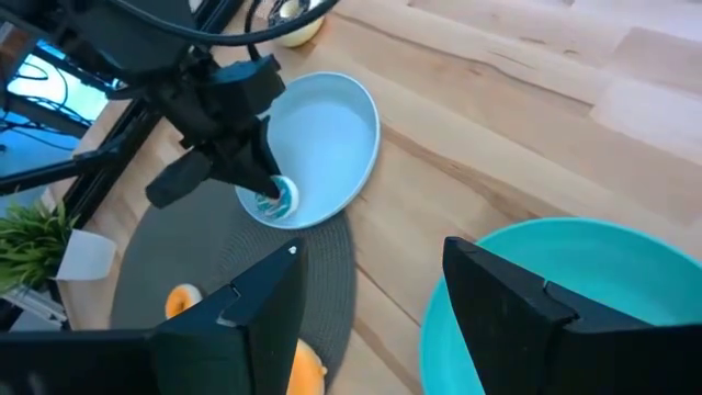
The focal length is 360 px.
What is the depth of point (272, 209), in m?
0.390
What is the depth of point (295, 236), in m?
0.382
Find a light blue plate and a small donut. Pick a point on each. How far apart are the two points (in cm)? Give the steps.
Light blue plate: at (325, 122), depth ≈ 40.8 cm
Small donut: at (183, 296), depth ≈ 40.6 cm
Difference in the image plane ≈ 25.6 cm
Depth difference = 40.8 − 40.6 = 0.2 cm
Straight-line distance = √(difference in the image plane² + depth difference²) = √(25.6² + 0.2²) = 25.6 cm
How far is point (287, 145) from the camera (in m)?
0.425
